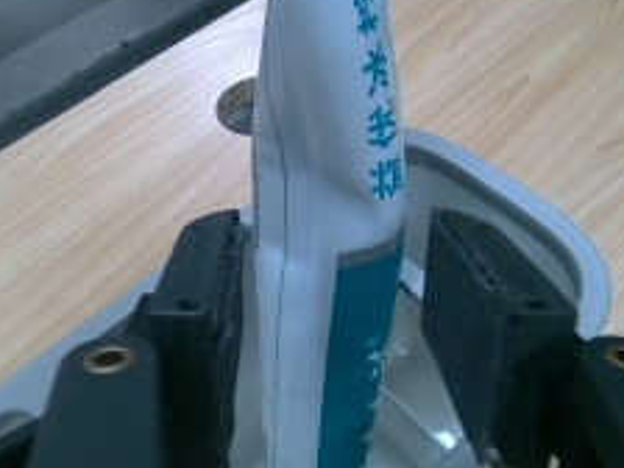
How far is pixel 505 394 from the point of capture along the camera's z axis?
0.07m

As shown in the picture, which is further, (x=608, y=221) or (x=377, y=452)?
(x=608, y=221)

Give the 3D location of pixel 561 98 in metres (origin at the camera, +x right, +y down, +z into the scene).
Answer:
(0.131, -0.072, 0.327)

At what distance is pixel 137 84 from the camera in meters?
0.36

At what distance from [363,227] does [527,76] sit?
29.1 centimetres

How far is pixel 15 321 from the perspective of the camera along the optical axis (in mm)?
265

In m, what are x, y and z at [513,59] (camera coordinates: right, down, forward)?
(0.114, -0.099, 0.348)

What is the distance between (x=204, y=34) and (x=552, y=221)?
0.30m

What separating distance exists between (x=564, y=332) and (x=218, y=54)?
0.33 m

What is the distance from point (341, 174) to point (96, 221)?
9.58 inches

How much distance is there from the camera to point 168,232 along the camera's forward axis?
11.40 inches

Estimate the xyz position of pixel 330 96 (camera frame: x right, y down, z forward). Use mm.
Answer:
(2, -18, 77)

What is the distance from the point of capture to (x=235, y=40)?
1.239ft

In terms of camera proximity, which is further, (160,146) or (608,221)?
(160,146)

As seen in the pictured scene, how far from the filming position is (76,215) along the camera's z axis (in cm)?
30.0

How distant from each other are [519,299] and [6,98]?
146.5 cm

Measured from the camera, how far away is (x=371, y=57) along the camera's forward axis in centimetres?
7.6

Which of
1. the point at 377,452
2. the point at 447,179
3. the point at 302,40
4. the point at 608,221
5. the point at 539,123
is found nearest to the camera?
the point at 302,40

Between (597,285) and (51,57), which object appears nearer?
(597,285)

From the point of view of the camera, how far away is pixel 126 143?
1.080 feet

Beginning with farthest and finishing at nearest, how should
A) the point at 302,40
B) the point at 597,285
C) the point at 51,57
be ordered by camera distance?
1. the point at 51,57
2. the point at 597,285
3. the point at 302,40

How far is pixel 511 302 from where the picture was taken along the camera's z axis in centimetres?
7.5
